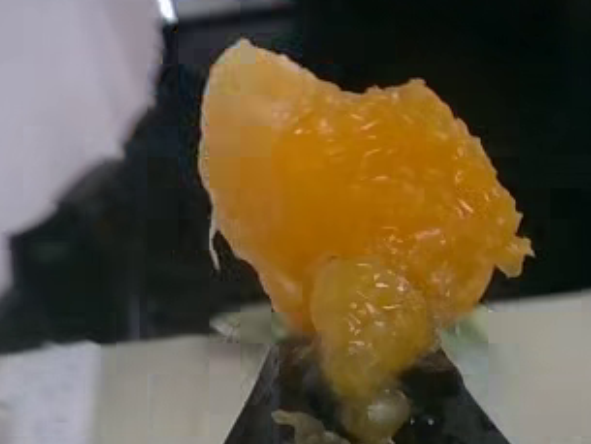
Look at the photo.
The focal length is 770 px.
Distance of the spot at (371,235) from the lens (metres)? 0.085 m
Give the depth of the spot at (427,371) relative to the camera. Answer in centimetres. 7.8 cm
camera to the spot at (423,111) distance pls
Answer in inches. 3.9 in
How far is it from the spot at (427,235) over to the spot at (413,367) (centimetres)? 1.6 cm
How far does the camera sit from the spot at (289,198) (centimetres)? 9.0 cm
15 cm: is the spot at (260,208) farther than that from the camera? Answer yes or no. no
